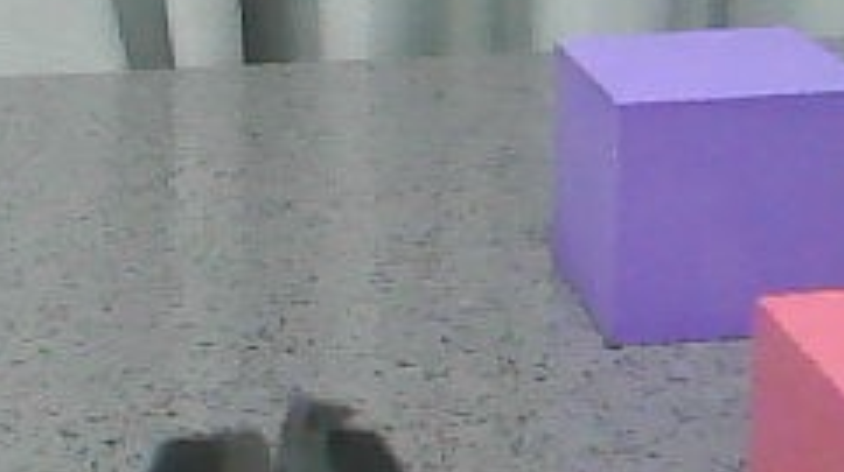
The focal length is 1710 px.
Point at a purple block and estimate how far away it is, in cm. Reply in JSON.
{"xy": [719, 152], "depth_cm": 38.7}
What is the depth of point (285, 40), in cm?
68.3
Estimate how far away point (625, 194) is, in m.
0.39
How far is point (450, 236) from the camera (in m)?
0.48
